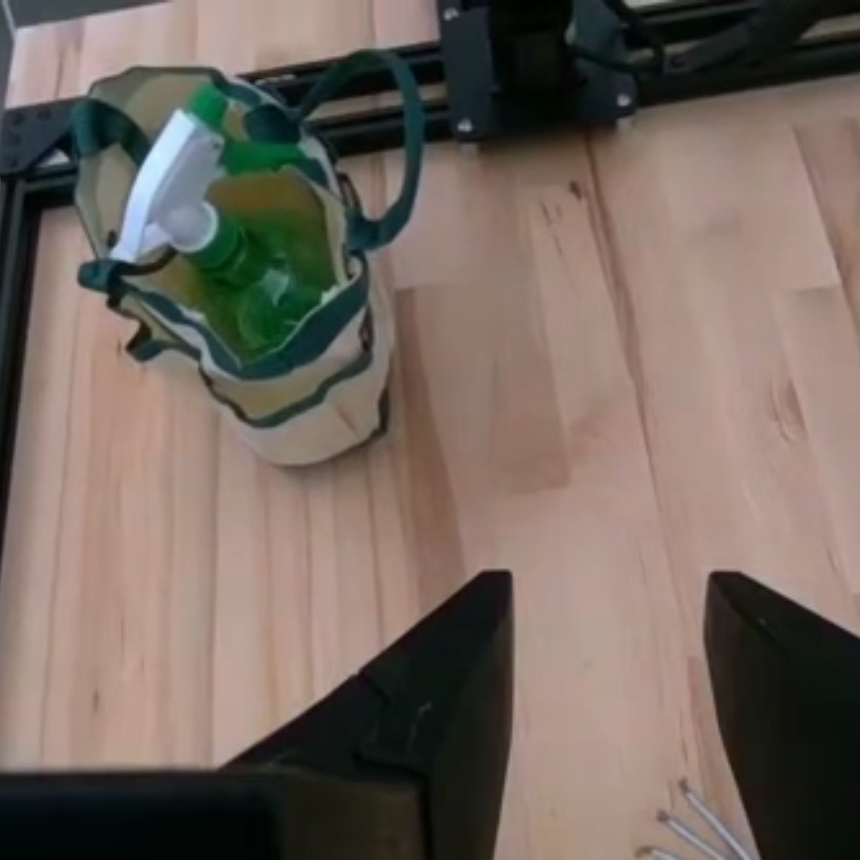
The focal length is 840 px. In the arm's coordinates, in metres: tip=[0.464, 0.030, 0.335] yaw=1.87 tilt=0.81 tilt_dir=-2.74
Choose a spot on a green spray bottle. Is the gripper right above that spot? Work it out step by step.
Green spray bottle: pixel (238, 245)
Spot straight below the gripper: (638, 808)
Gap right in the picture: about -0.181 m
Gap up in the picture: about 0.247 m
Picture right, in the arm's axes = (cos(yaw), sin(yaw)) = (cos(1.87), sin(1.87)) = (-0.295, 0.956)
Picture up, in the arm's axes = (-sin(yaw), cos(yaw)) = (-0.956, -0.295)
Move = gap right * picture right + gap up * picture up = -0.181 * (-0.295, 0.956) + 0.247 * (-0.956, -0.295) = (-0.183, -0.246) m
New position = tip + move = (0.464, 0.030) + (-0.183, -0.246) = (0.281, -0.216) m
Distance to move = sqrt((-0.183)^2 + (-0.246)^2) = 0.307 m
Lined up (within 0.02 m)? 0.307 >= 0.02, so no
